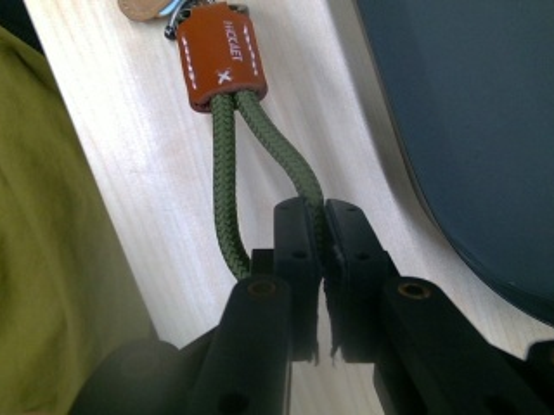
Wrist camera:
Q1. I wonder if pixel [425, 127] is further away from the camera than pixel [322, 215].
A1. Yes.

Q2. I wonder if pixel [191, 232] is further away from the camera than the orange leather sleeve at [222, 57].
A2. Yes.

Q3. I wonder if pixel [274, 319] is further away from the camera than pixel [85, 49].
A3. No.

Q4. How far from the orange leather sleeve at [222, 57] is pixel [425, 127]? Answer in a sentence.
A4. The actual distance between pixel [425, 127] and the orange leather sleeve at [222, 57] is close to 78 mm.

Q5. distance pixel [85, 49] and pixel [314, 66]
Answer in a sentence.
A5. A string stretched from pixel [85, 49] to pixel [314, 66] would measure 101 mm.

